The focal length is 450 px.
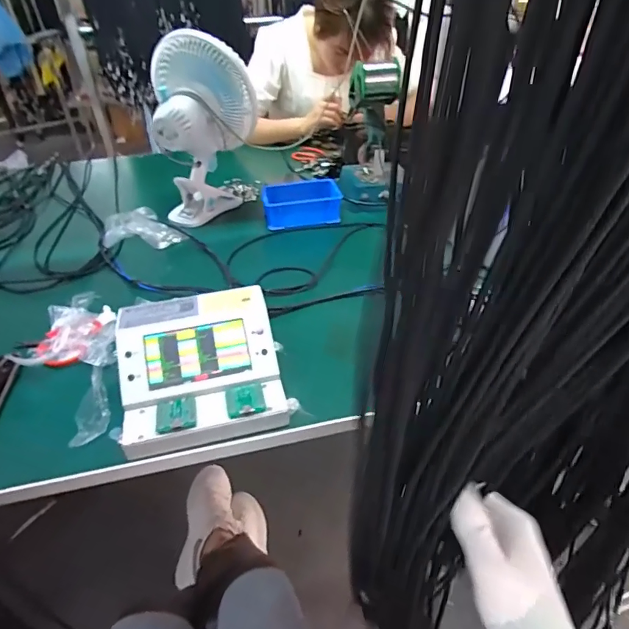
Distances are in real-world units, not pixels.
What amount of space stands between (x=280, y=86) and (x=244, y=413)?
1.011m

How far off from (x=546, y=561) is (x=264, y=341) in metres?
0.331

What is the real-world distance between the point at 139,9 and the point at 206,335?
1.349 m

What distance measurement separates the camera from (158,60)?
2.682ft

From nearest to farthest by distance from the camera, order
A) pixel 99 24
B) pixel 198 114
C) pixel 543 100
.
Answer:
pixel 543 100
pixel 198 114
pixel 99 24

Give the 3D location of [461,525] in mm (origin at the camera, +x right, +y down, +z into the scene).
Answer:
(96, 137, 295)

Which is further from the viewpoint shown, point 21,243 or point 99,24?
point 99,24

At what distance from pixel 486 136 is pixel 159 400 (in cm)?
59.9

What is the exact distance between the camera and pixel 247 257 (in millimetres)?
784

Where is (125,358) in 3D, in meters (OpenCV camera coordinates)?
(-0.206, 0.048, 0.496)

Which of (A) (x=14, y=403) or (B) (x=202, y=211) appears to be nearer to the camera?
(A) (x=14, y=403)

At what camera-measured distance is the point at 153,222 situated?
0.810m

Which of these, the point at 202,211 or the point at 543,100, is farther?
the point at 202,211

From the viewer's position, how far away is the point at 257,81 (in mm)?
1165

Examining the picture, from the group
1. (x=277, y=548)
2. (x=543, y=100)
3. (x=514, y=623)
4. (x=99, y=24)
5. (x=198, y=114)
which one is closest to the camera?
(x=514, y=623)

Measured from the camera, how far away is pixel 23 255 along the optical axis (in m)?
0.789

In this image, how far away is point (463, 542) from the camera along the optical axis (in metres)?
0.292

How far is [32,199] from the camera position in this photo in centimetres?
95.8

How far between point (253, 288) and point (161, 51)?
1.786ft

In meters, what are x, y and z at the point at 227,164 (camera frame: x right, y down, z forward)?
(-0.217, -0.374, 1.134)

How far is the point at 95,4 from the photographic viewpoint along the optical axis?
1.353 metres

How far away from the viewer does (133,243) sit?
822 mm

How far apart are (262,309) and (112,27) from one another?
135.0 cm
